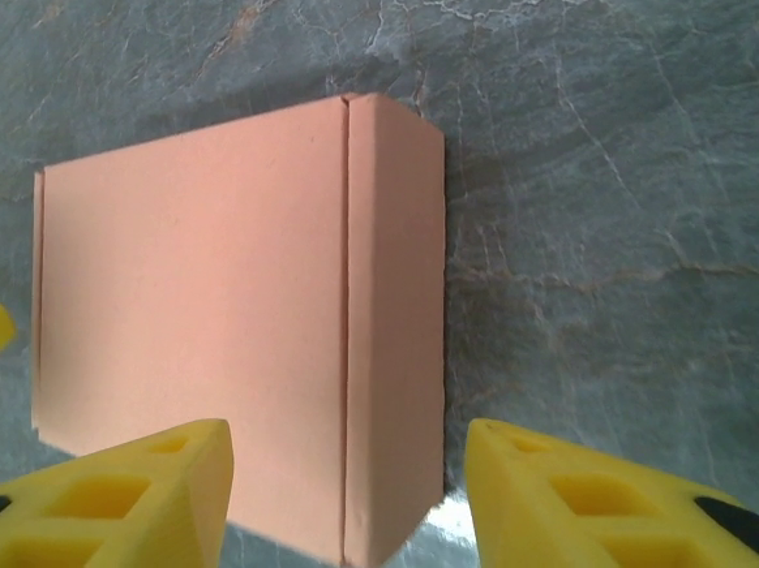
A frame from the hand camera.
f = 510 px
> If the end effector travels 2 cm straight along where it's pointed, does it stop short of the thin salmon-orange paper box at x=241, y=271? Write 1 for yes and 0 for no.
1
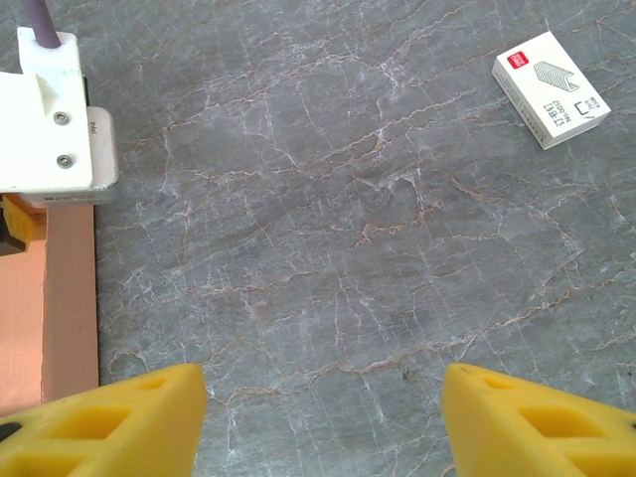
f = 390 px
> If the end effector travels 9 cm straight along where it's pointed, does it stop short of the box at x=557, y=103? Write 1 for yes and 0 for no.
1
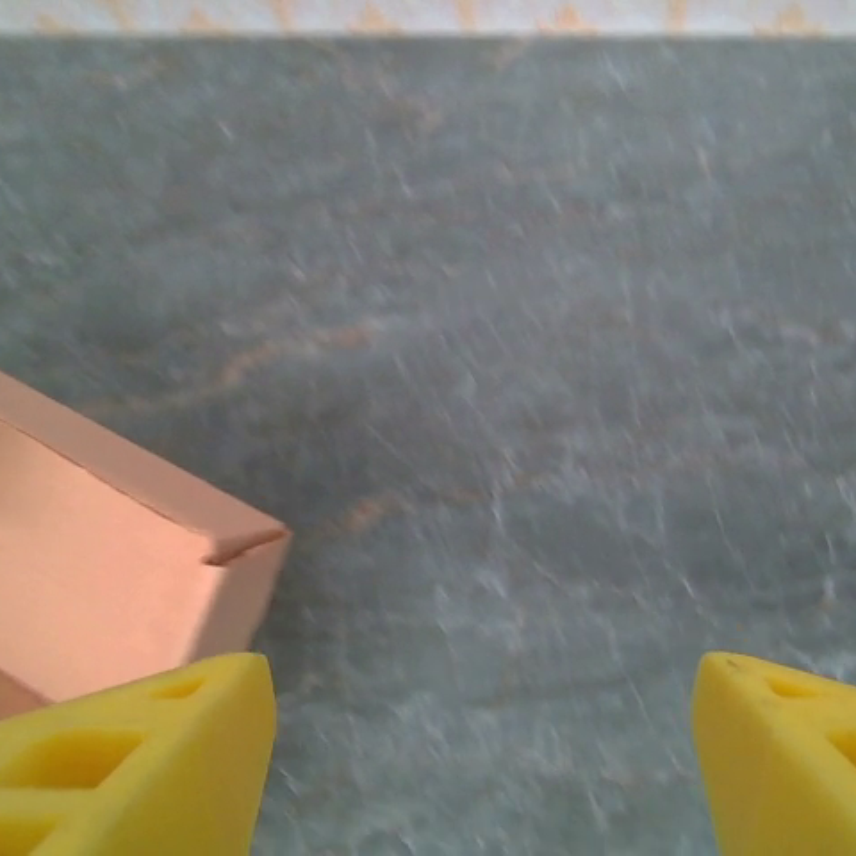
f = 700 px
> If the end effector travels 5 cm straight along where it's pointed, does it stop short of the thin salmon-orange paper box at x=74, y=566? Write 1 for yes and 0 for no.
1
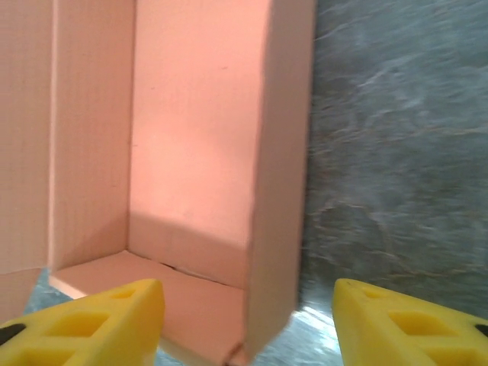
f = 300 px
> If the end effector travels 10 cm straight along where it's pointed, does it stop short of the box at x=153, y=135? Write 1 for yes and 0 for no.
0
